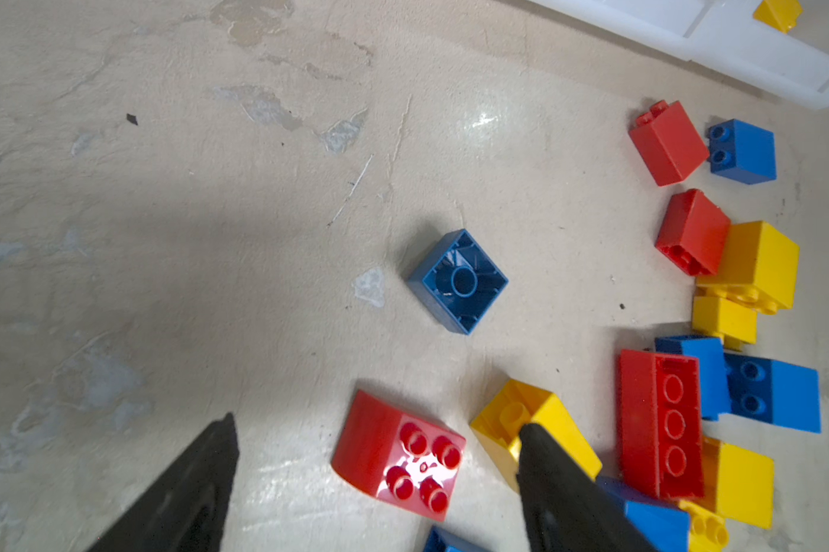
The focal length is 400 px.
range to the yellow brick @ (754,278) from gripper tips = 25.0 cm.
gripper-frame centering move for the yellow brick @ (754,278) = 21.4 cm to the right and 3.9 cm down.
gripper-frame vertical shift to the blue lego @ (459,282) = 2.1 cm down.
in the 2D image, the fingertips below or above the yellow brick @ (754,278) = Below.
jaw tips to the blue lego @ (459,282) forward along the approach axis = 9.4 cm.
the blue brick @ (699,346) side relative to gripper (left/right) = Right.
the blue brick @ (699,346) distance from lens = 22.4 cm.
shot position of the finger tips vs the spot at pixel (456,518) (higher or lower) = Higher.
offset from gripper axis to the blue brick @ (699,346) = 18.3 cm to the right and 7.2 cm down.
